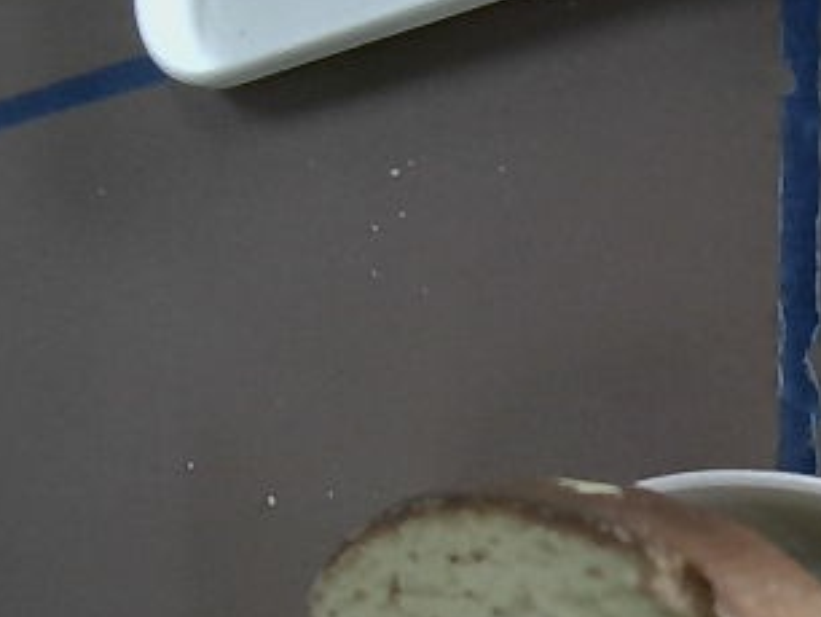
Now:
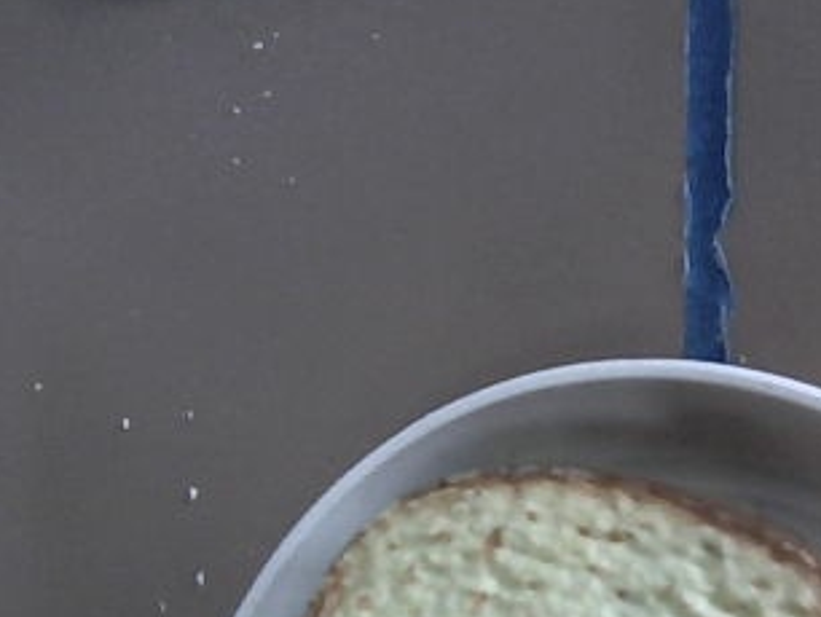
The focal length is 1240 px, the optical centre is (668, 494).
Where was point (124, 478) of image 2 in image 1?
[270, 551]
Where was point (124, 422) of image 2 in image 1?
[270, 499]
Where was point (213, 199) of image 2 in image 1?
[353, 306]
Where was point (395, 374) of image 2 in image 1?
[519, 466]
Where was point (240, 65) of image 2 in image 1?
[378, 189]
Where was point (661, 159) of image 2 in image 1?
[758, 286]
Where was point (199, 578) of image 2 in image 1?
out of view
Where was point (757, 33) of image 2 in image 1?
out of view
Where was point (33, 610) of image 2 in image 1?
out of view
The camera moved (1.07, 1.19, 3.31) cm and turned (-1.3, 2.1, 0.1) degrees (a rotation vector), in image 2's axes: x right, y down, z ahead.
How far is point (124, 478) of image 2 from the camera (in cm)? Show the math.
Same point in image 1: (270, 551)
Lens distortion: small
With the camera's turn undone = (270, 551) rotated by (1.3, -2.1, -0.1) degrees = (220, 524)
Parallax in x = 220 − 124 = 96 px
Pixels from centre = 220 − 668 = -448 px
Depth = (focal length × move right − pixels from centre × move ahead) / parallax = (1240 × 1.07 − (-448) × 3.31) / 96 = (1326.8 − (-1482.88)) / 96 = 2809.68 / 96 = 29.3 cm
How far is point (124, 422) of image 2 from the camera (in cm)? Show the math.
Same point in image 1: (270, 499)
Lens distortion: small
With the camera's turn undone = (270, 499) rotated by (1.3, -2.1, -0.1) degrees = (219, 471)
Parallax in x = 219 − 124 = 95 px
Pixels from centre = 219 − 668 = -449 px
Depth = (focal length × move right − pixels from centre × move ahead) / parallax = (1240 × 1.07 − (-449) × 3.31) / 95 = (1326.8 − (-1486.19)) / 95 = 2812.99 / 95 = 29.6 cm
